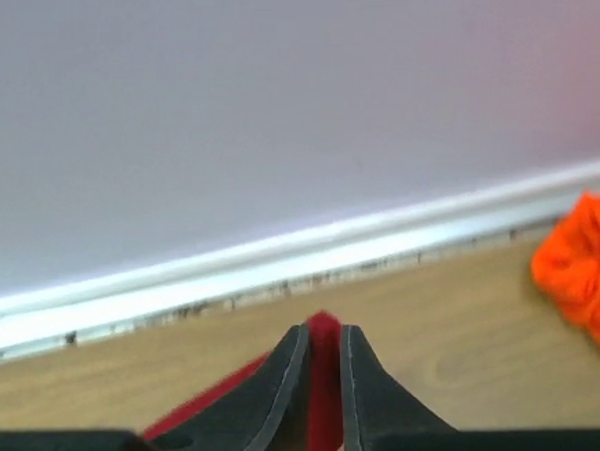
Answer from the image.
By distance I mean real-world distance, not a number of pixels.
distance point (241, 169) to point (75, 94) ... 7.9 cm.
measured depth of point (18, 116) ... 21.2 cm.
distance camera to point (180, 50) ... 20.2 cm.
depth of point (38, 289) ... 30.5 cm.
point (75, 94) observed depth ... 20.9 cm.
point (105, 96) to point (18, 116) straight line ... 3.3 cm.
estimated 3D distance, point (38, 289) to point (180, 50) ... 17.3 cm.
